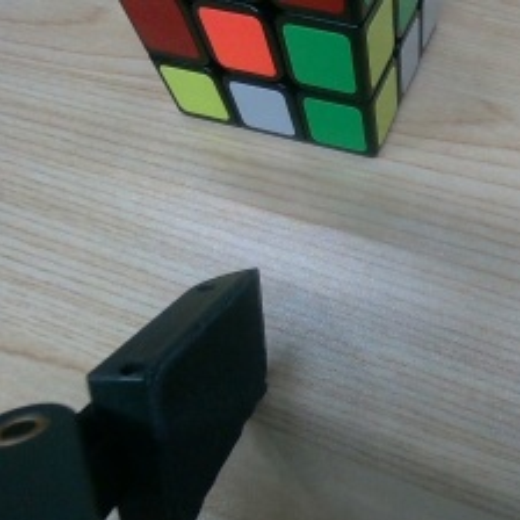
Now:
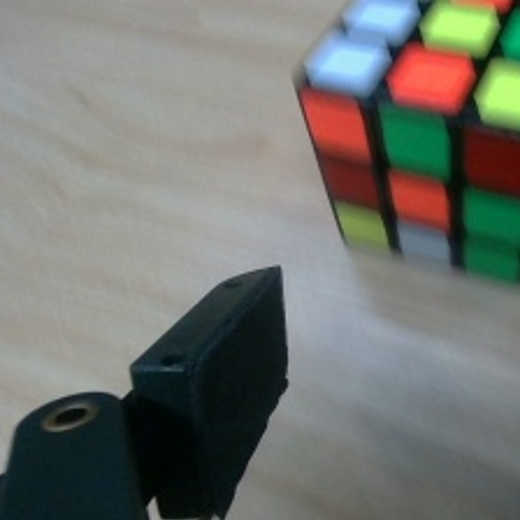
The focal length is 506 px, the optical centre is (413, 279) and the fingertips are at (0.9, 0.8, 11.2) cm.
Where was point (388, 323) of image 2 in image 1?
[241, 207]
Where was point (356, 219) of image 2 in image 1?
[186, 83]
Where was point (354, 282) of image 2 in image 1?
[195, 162]
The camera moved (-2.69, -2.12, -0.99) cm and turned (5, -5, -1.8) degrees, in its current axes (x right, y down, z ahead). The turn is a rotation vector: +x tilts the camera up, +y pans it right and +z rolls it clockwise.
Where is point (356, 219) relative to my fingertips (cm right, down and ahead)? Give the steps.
Match in image 1: (186, 83)
Lens distortion: small
Without the rotation = (186, 83) rotated by (-5, 5, 1.8) degrees = (248, 132)
Disparity in x = 248 - 356 = -108 px
Pixels from centre = 248 - 413 = -165 px
Depth = (focal length * move right - pixels from centre * move ahead) / disparity = (506 * (-2.69) - (-165) * (-0.99)) / (-108) = (-1361.14 - 163.35) / (-108) = -1524.49 / (-108) = 14.1 cm
Right of the camera = (x - centre x) * depth / focal length = (356 - 413) * 14.1 / 506 = -1.6 cm
Down from the camera = (y - centre y) * depth / focal length = (219 - 279) * 14.1 / 506 = -1.7 cm
From the fingertips = (right, down, depth) - fingertips = (-1.6, -1.7, 14.1) - (0.9, 0.8, 11.2) = (-2.5, -2.5, 2.9) cm
Between the fingers? no
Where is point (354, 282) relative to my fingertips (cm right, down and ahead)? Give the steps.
Match in image 1: (195, 162)
Lens distortion: small
Without the rotation = (195, 162) rotated by (-5, 5, 1.8) degrees = (252, 205)
Disparity in x = 252 - 354 = -102 px
Pixels from centre = 252 - 413 = -161 px
Depth = (focal length * move right - pixels from centre * move ahead) / disparity = (506 * (-2.69) - (-161) * (-0.99)) / (-102) = (-1361.14 - 159.39) / (-102) = -1520.53 / (-102) = 14.9 cm
Right of the camera = (x - centre x) * depth / focal length = (354 - 413) * 14.9 / 506 = -1.7 cm
Down from the camera = (y - centre y) * depth / focal length = (282 - 279) * 14.9 / 506 = 0.1 cm
From the fingertips = (right, down, depth) - fingertips = (-1.7, 0.1, 14.9) - (0.9, 0.8, 11.2) = (-2.6, -0.7, 3.7) cm
Between the fingers? no
